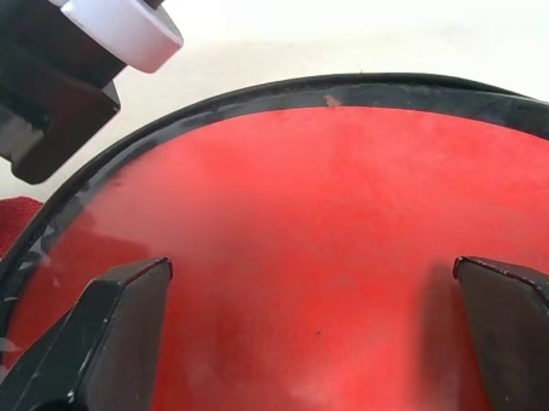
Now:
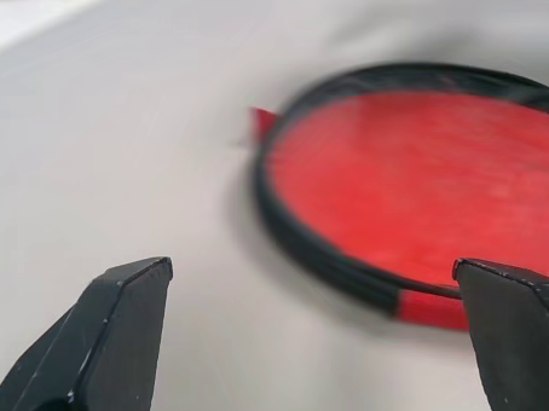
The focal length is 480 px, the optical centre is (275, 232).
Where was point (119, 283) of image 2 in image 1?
on the gripper
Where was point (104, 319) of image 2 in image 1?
on the gripper
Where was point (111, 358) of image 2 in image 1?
on the gripper
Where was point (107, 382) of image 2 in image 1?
on the gripper
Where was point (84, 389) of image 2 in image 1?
on the gripper
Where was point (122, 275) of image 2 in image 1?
on the gripper
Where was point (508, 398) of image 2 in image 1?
on the gripper
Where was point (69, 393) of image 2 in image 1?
on the gripper
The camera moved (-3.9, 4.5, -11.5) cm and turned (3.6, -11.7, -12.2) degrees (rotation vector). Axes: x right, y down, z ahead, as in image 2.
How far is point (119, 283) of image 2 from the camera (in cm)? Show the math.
Match in image 1: it moves with the camera, so can't triangulate
Estimated depth ~ 7.8 cm
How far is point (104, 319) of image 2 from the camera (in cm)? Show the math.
Match in image 1: it moves with the camera, so can't triangulate
Estimated depth ~ 7.0 cm
